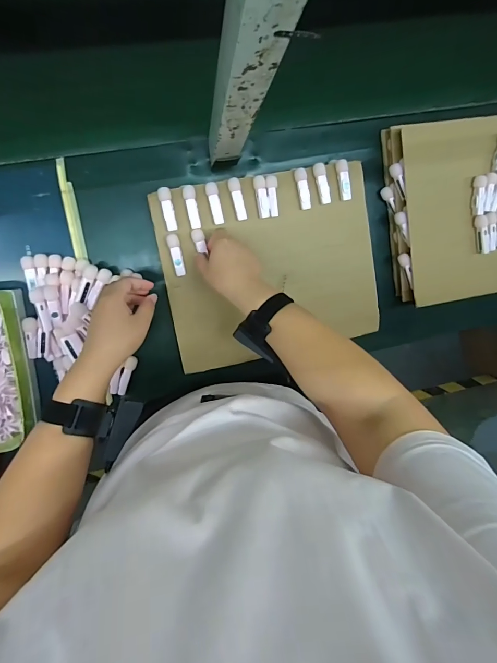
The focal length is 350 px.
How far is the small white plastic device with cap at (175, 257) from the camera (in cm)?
54.3
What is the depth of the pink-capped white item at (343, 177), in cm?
56.8
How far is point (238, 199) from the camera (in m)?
0.540
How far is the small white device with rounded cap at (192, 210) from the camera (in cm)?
54.0
